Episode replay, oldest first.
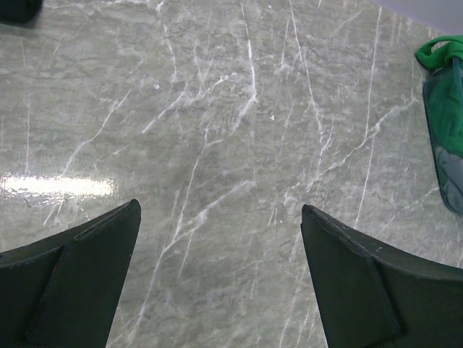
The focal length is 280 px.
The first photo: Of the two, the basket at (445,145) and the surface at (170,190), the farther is the basket at (445,145).
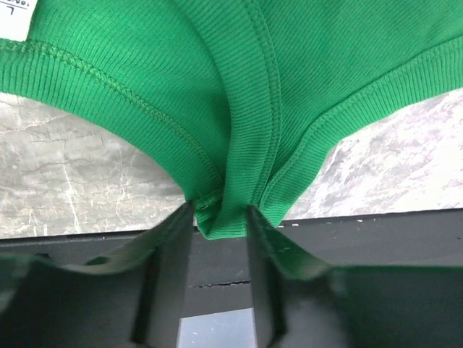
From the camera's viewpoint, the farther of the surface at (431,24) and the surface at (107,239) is the surface at (107,239).
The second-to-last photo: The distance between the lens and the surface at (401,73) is 58.6 cm.
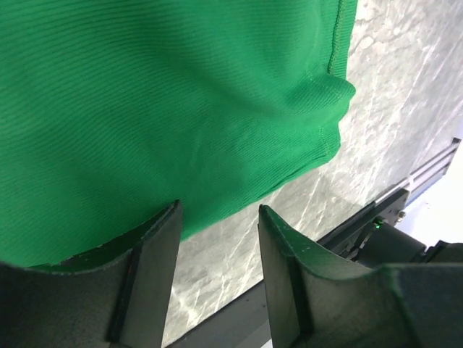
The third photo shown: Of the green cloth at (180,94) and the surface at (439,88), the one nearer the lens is the green cloth at (180,94).
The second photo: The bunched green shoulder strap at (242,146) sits 12.8 cm from the camera.
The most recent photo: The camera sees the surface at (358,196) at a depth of 31.5 cm.
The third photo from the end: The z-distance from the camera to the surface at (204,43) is 41.0 cm.
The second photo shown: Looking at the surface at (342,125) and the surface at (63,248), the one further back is the surface at (63,248).
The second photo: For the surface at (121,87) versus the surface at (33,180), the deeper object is the surface at (33,180).
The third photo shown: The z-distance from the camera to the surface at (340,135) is 23.0 cm.
